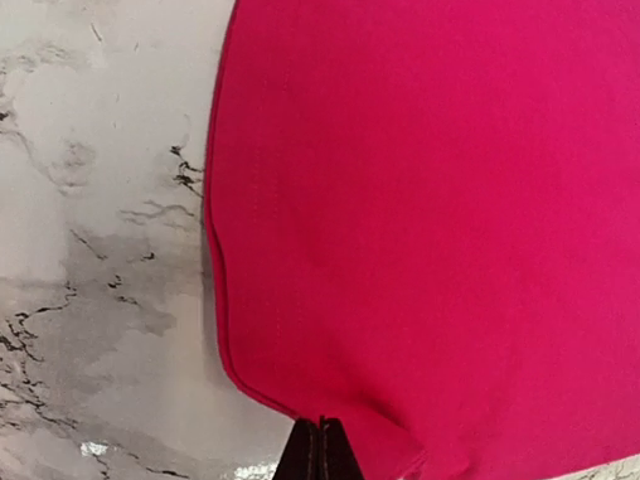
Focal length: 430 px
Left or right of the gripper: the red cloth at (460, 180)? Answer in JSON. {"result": "right"}
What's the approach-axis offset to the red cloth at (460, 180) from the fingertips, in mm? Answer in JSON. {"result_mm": 85}
